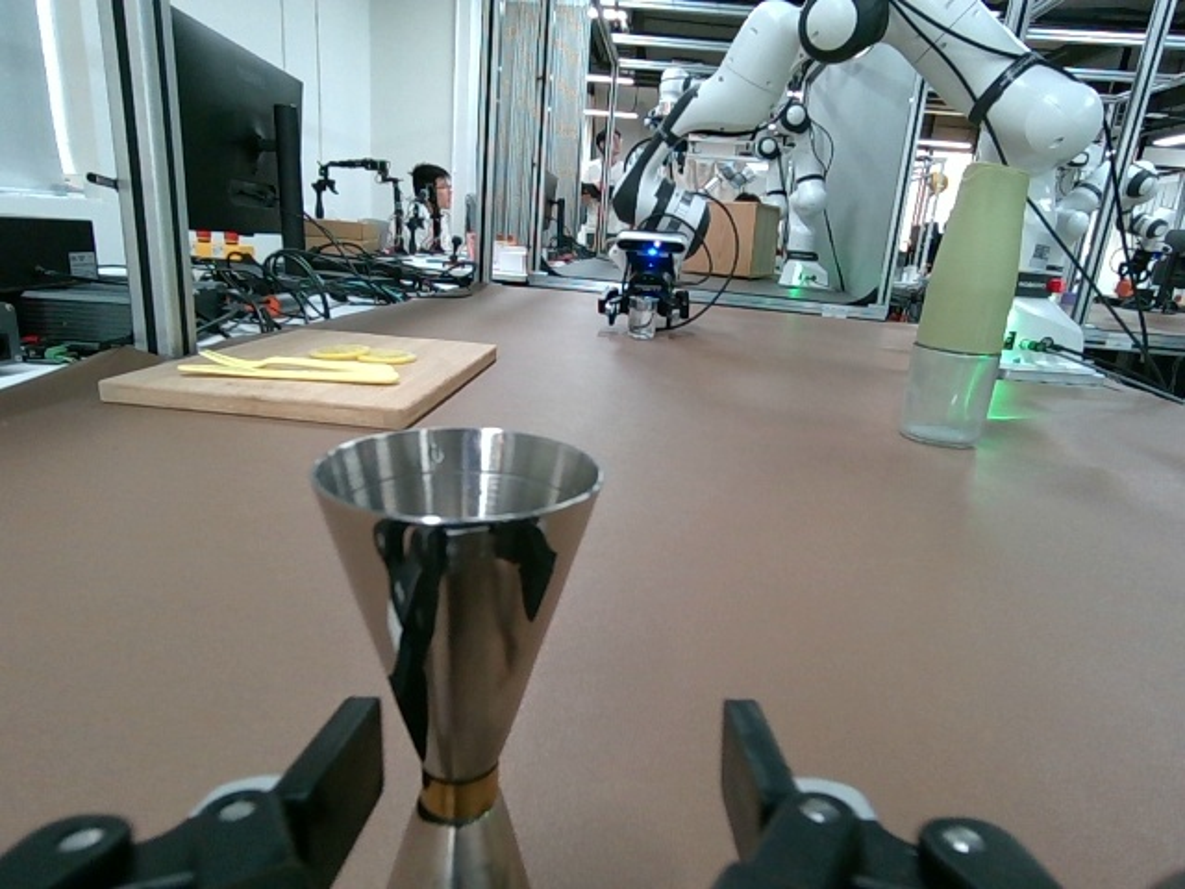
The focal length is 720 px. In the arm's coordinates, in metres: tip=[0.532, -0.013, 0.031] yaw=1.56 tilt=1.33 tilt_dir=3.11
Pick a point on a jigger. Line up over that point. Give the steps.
Jigger: at (454, 523)
Where the gripper would land: (546, 873)
Error right in the image ≈ -0.015 m
Error up in the image ≈ -0.045 m, ignoring height (the point only appears above the landing spot because of the viewpoint)
Image right, in the arm's axes = (cos(yaw), sin(yaw)) = (cos(1.56), sin(1.56)) = (0.011, 1.000)
Image up, in the arm's axes = (-sin(yaw), cos(yaw)) = (-1.000, 0.011)
Move = error right * image right + error up * image up = -0.015 * (0.011, 1.000) + (-0.045) * (-1.000, 0.011) = (0.045, -0.015) m
Target = tip + move = (0.532, -0.013) + (0.045, -0.015) = (0.577, -0.028) m
Length of the move = sqrt(0.045^2 + (-0.015)^2) = 0.047 m
Lined up before the move (within 0.02 m)? 0.047 >= 0.02, so no
